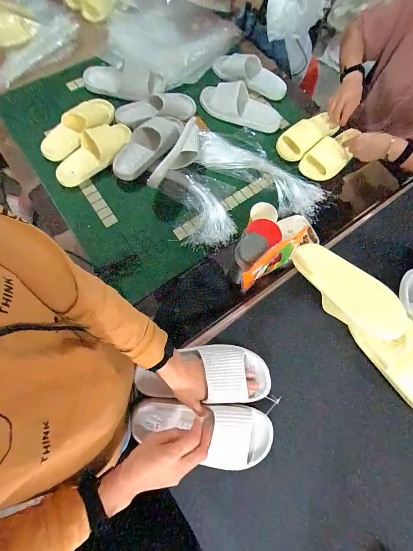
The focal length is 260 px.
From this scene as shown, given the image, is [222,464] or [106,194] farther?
[106,194]

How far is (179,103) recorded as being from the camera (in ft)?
2.75

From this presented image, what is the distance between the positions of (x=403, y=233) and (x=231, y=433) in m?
0.60

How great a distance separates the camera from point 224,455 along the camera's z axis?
0.47m

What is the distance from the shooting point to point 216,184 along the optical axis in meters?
0.73

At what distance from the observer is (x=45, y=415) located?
27.1cm

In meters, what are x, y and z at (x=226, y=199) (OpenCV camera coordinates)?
(0.059, -0.223, 0.770)

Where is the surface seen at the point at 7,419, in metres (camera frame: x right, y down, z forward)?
(-0.175, 0.126, 0.229)

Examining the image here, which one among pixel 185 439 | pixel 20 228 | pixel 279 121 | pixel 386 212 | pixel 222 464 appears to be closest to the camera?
pixel 20 228

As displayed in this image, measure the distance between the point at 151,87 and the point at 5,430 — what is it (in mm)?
939

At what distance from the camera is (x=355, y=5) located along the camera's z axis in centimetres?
134.5

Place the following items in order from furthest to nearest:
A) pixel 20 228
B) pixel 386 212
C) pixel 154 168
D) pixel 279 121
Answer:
pixel 279 121 > pixel 154 168 > pixel 386 212 > pixel 20 228

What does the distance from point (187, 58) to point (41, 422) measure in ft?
3.78

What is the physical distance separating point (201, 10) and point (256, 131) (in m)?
0.42

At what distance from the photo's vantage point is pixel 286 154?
828mm

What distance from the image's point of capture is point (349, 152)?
2.541 feet

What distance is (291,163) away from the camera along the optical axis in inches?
32.64

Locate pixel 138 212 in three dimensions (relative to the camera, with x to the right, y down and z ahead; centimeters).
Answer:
(-19.9, -18.3, 76.3)

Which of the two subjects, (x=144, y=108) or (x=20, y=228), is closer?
(x=20, y=228)

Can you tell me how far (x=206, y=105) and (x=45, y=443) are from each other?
3.109ft

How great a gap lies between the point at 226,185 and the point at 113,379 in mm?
557

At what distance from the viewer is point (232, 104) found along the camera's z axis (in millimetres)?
839

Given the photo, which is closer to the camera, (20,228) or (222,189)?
(20,228)
